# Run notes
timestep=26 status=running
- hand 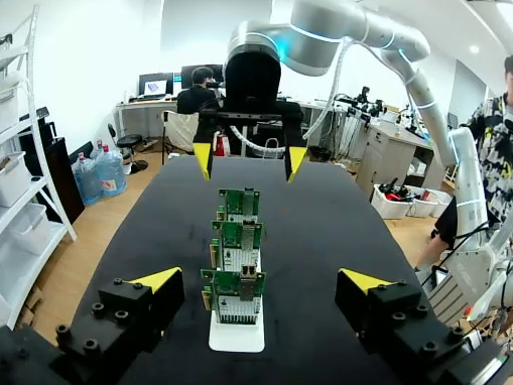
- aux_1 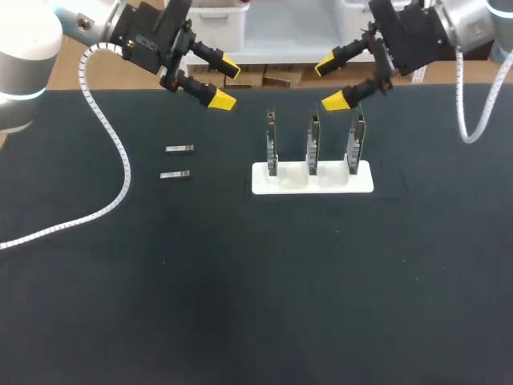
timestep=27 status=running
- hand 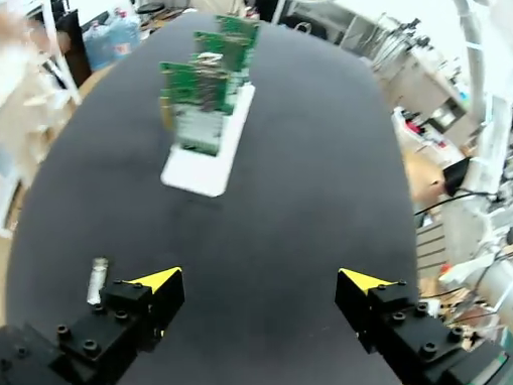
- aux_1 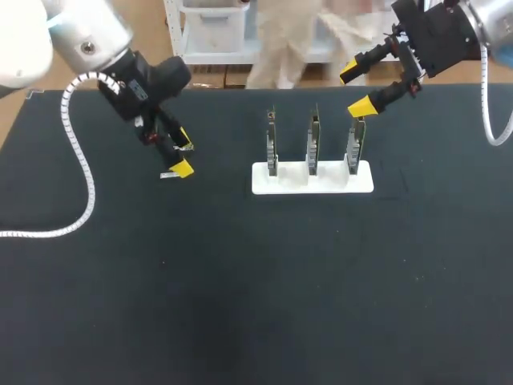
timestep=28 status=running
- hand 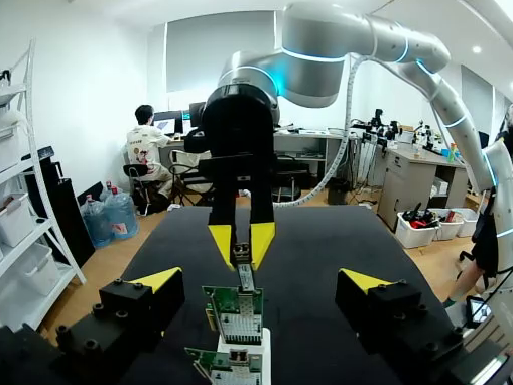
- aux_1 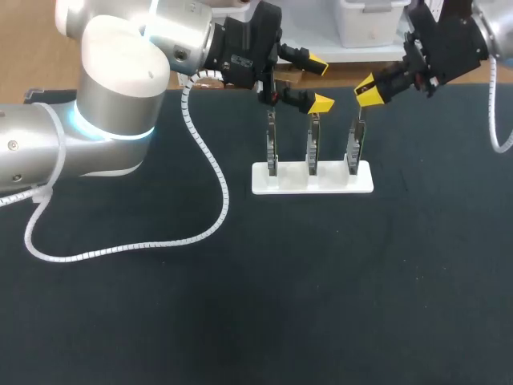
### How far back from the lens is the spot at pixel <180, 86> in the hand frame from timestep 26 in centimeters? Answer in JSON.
{"answer_cm": 266.0}

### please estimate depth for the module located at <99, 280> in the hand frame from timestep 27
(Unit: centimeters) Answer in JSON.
{"answer_cm": 18.0}

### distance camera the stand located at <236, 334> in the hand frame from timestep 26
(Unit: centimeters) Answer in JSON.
{"answer_cm": 26.1}

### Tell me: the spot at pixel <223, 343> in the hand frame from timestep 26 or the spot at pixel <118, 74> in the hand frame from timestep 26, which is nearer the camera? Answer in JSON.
{"answer": "spot at pixel <223, 343> in the hand frame from timestep 26"}

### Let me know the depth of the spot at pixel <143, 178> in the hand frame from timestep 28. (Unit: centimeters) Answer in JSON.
{"answer_cm": 203.6}

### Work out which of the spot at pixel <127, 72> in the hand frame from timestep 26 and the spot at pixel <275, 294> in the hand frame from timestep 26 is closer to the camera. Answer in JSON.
{"answer": "spot at pixel <275, 294> in the hand frame from timestep 26"}

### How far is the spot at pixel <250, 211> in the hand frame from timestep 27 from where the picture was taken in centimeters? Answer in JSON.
{"answer_cm": 26.5}

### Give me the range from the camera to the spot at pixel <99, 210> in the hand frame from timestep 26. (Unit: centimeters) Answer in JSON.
{"answer_cm": 154.0}

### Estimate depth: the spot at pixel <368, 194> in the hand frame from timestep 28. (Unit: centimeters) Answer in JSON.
{"answer_cm": 257.5}

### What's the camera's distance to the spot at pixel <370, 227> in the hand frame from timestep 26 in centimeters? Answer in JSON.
{"answer_cm": 49.7}

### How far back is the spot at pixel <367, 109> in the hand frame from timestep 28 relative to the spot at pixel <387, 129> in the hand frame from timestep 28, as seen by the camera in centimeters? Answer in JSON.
{"answer_cm": 84.9}

